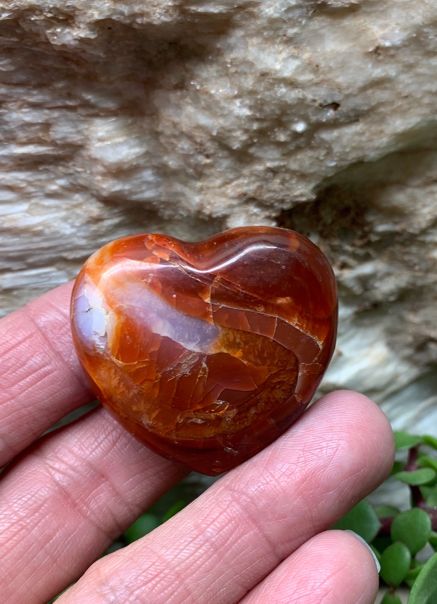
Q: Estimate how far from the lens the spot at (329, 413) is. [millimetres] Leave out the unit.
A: 143
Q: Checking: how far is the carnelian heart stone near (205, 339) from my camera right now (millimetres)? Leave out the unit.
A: 137
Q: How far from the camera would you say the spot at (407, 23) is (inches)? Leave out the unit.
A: 5.4
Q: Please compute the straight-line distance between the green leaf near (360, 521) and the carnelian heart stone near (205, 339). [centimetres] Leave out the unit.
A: 5.3
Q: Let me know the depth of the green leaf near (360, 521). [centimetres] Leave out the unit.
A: 15.6
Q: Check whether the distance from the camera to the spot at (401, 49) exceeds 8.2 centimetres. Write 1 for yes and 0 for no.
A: 1
